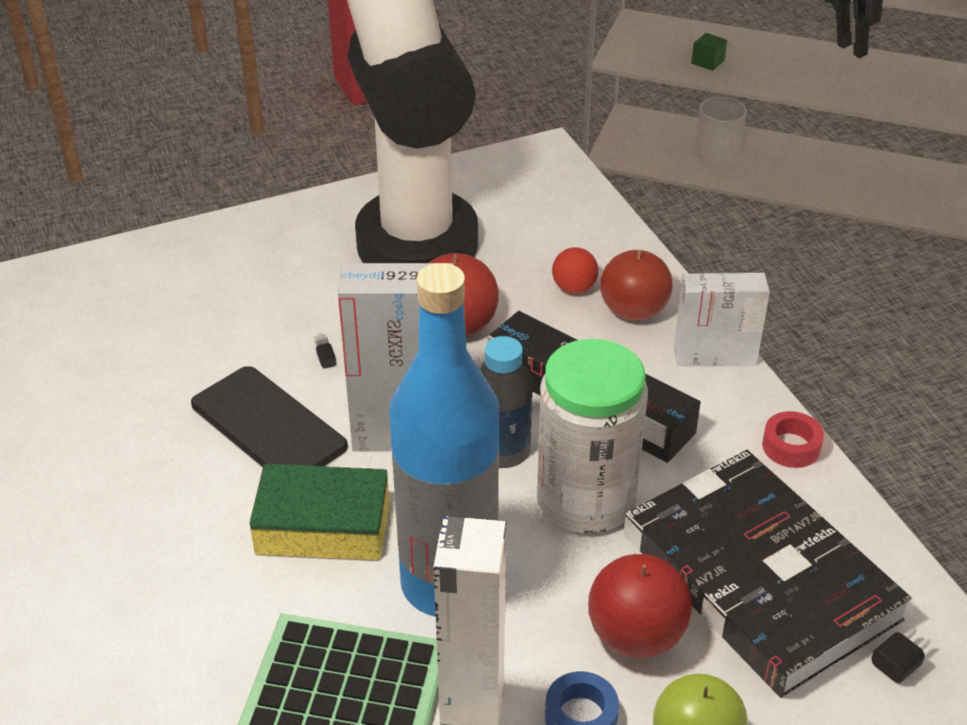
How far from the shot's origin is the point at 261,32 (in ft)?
10.416

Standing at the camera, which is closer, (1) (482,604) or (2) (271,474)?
(1) (482,604)

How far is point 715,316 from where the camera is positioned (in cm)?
121.8

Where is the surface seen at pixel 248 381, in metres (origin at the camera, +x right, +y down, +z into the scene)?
(-0.209, 0.017, 1.232)

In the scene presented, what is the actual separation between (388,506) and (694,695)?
316mm

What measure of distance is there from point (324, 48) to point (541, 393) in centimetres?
223.4

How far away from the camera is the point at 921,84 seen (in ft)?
8.425

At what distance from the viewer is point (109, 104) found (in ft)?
9.669

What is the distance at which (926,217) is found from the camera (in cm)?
263.1

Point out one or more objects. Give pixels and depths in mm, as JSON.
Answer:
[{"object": "jar", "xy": [590, 435], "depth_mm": 1029}]

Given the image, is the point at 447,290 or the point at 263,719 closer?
the point at 447,290

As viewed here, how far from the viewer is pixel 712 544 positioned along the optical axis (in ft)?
3.504

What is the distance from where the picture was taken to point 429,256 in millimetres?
1326

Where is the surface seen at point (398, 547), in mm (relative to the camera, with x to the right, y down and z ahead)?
(-63, 139, 1035)

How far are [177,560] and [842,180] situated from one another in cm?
195.5

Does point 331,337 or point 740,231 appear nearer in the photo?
point 331,337

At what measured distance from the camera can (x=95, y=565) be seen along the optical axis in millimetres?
1087

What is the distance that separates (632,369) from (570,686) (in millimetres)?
238
